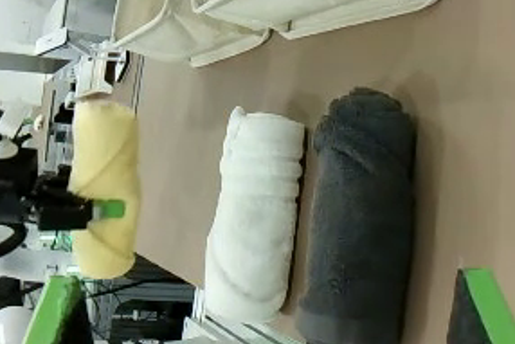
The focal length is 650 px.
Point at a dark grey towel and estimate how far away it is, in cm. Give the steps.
Pixel: (350, 312)
Edge pixels: (309, 224), (413, 234)
Span in pixels = √((413 - 309)² + (234 - 224)²) = 104 px
Real span ≈ 8.0 cm
Distance from the camera = focal length × real span / span in pixels = 650 × 8.0 / 104 = 50.0 cm
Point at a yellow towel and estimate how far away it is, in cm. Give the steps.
Pixel: (103, 173)
Edge pixels: (71, 190), (139, 190)
Span in pixels = 139 - 71 = 68 px
Real span ≈ 8.1 cm
Distance from the camera = focal length × real span / span in pixels = 650 × 8.1 / 68 = 77.4 cm
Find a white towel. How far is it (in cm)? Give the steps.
Pixel: (254, 224)
Edge pixels: (239, 321), (269, 114)
Span in pixels = √((269 - 239)² + (321 - 114)²) = 209 px
Real span ≈ 20.7 cm
Distance from the camera = focal length × real span / span in pixels = 650 × 20.7 / 209 = 64.4 cm
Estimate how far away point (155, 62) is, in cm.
122.9
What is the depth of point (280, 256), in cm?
63.3
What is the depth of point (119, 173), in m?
0.739
